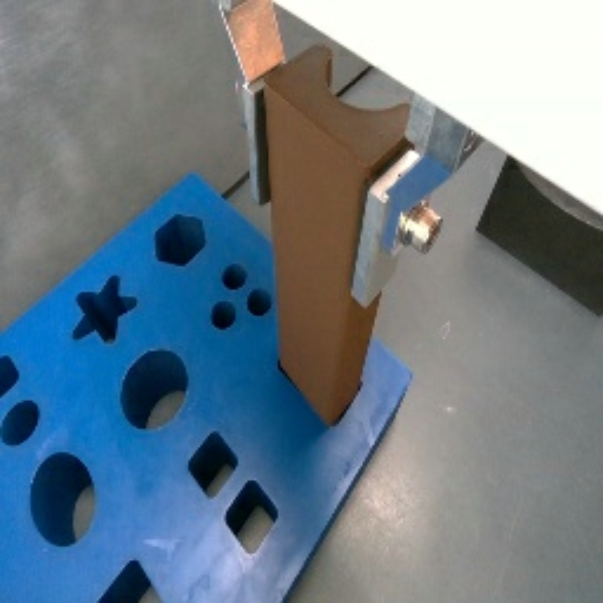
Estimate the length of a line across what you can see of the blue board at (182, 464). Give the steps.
Actual size ~ 22.8 cm
Edges: (24, 319), (298, 571)
Size in pixels = sqrt((298 - 24)**2 + (571 - 319)**2) = 372 px
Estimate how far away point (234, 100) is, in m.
0.381
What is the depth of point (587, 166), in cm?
6.2
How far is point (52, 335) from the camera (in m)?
0.256
